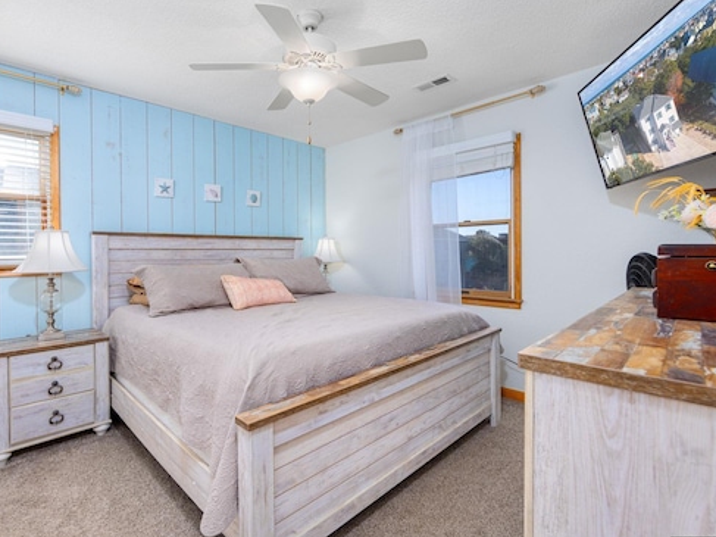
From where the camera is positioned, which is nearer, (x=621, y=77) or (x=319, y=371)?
(x=319, y=371)

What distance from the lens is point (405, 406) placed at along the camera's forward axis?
191cm

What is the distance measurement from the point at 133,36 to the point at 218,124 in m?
1.37

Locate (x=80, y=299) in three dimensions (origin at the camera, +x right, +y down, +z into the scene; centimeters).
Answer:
(-206, 23, 250)

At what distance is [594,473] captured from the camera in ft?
2.39

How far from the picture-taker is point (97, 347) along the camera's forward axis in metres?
2.20

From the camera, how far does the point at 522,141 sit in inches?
121

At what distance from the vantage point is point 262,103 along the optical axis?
3.01 m

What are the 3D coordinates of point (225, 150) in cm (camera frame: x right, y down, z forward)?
(-130, -114, 340)

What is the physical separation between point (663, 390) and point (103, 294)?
3098 millimetres

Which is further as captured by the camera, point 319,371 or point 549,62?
point 549,62

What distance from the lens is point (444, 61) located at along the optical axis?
2.49m

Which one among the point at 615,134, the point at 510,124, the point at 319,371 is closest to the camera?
the point at 319,371

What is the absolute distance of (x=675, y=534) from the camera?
672 mm

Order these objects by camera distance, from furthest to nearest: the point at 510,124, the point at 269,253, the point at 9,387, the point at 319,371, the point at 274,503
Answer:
the point at 269,253 → the point at 510,124 → the point at 9,387 → the point at 319,371 → the point at 274,503

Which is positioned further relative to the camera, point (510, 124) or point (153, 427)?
point (510, 124)

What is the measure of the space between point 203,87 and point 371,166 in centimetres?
191

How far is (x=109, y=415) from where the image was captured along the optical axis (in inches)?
89.8

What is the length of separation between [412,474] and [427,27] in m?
2.47

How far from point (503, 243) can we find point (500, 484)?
6.31 feet

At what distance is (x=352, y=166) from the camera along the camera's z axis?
13.7 feet

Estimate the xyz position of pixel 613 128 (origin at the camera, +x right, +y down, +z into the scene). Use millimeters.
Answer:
(1456, -815, 2290)

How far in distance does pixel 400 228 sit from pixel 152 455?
2680 millimetres
